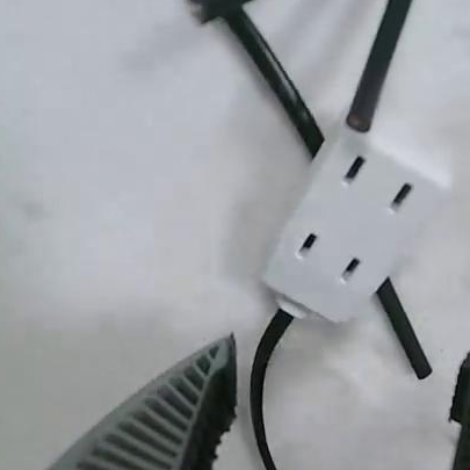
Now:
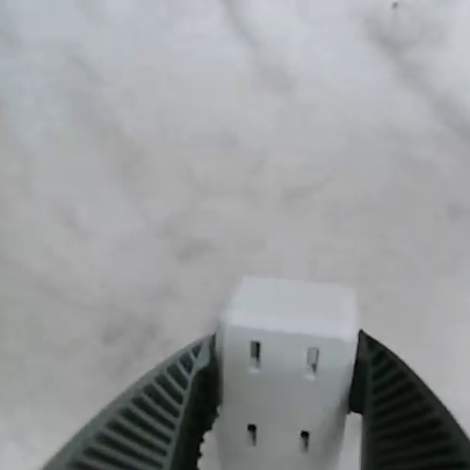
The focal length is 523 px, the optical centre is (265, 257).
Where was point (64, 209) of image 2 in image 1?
out of view
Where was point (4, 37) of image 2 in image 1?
[455, 140]
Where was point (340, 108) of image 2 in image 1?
out of view
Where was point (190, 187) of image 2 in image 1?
out of view
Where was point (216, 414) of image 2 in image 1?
on the gripper
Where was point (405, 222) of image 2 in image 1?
out of view
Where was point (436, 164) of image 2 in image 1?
out of view
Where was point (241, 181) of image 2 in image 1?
out of view
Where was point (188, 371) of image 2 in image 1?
on the gripper
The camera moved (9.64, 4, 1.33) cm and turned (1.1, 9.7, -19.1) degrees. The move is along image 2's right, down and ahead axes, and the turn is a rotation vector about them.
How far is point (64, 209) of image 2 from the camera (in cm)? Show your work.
Match in image 1: out of view, so can't triangulate
Estimated depth ~ 14.2 cm
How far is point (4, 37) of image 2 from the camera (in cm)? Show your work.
Match in image 1: (455, 140)
Lens distortion: small
With the camera's turn undone = (455, 140) rotated by (-1.1, -9.7, 19.1) degrees = (385, 207)
Shift in x = 385 - 4 = 381 px
Pixels from centre = 385 - 265 = 120 px
Depth = (focal length * move right - pixels from centre * move ahead) / shift = (523 * 9.64 - 120 * 1.33) / 381 = (5041.72 - 159.6) / 381 = 4882.12 / 381 = 12.8 cm
